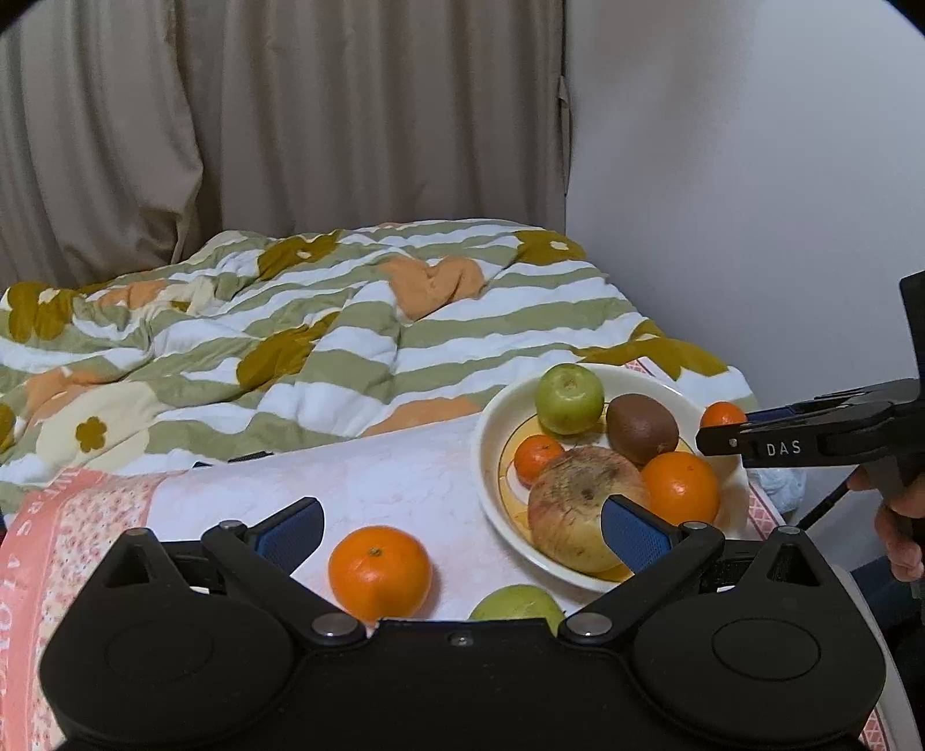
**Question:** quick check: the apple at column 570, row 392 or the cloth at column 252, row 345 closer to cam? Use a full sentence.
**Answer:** Between the apple at column 570, row 392 and the cloth at column 252, row 345, the one more in the foreground is the apple.

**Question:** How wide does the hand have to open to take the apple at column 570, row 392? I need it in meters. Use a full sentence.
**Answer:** The apple at column 570, row 392 is approximately 0.050 m in width.

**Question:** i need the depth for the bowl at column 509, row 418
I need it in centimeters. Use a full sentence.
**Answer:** The range from the camera to the bowl at column 509, row 418 is 32.3 cm.

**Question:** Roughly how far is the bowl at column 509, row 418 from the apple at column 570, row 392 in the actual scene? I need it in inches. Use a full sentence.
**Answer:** The bowl at column 509, row 418 and the apple at column 570, row 392 are 2.0 in apart.

